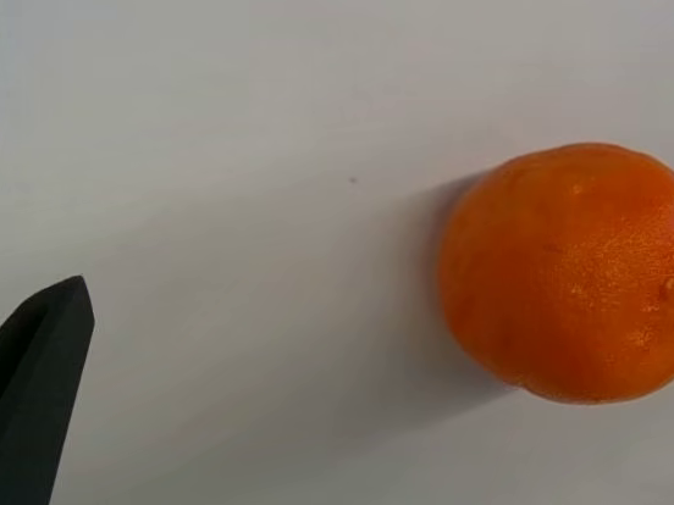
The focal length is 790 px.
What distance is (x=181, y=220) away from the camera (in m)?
0.235

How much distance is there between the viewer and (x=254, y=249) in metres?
0.241

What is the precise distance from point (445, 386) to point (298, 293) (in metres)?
0.059

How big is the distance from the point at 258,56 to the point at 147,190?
0.051 meters

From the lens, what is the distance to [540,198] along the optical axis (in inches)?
7.98

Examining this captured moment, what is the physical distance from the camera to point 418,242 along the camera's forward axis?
254mm

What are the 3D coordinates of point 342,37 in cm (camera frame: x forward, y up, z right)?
(24.6, 6.5, 0.2)

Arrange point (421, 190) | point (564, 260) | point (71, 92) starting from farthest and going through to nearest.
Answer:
1. point (421, 190)
2. point (71, 92)
3. point (564, 260)

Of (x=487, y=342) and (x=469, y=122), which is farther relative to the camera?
(x=469, y=122)

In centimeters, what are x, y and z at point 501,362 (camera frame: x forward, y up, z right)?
(21.4, -3.0, 4.5)

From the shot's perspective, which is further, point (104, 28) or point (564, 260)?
point (104, 28)

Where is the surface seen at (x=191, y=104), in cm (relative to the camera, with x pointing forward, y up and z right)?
(23.5, 4.3, -4.2)

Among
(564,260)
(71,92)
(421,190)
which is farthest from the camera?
(421,190)

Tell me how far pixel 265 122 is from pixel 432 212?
0.197 ft

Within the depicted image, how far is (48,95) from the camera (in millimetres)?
224

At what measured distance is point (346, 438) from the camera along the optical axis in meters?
0.251

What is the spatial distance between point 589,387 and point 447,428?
70 millimetres

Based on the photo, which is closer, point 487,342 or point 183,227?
point 487,342

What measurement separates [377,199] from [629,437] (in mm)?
128

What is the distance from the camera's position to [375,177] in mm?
250

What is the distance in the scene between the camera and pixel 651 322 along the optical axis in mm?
193

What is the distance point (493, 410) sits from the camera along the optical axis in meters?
0.264

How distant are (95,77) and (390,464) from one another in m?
0.149
